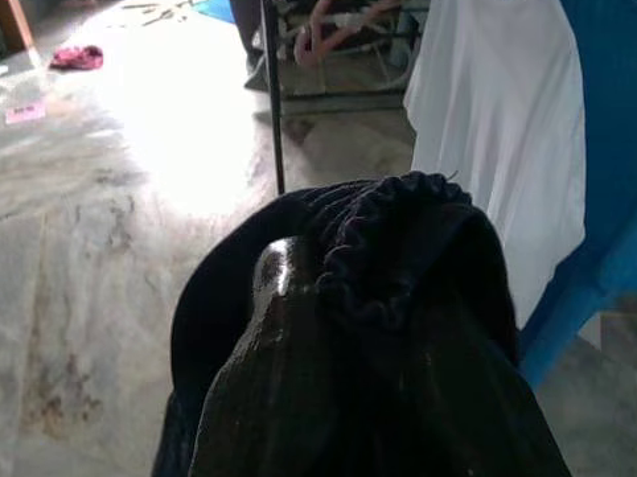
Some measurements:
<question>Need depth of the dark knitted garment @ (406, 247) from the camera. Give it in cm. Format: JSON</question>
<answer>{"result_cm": 7.2}</answer>
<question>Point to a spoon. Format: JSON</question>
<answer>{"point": null}</answer>
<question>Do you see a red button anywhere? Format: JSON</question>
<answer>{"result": false}</answer>
